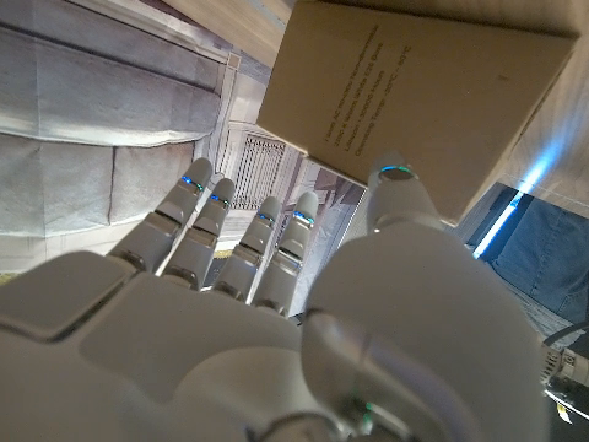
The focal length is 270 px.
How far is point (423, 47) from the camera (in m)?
0.145
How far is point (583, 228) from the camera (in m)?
1.071
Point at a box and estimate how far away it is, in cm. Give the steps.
Pixel: (412, 103)
Edge pixels: (286, 30), (520, 134)
Span in pixels = sqrt((520 - 286)^2 + (134 - 30)^2) = 256 px
Real span: about 15.1 cm
Depth = focal length * real span / span in pixels = 270 * 15.1 / 256 = 15.9 cm
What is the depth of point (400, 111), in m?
0.153
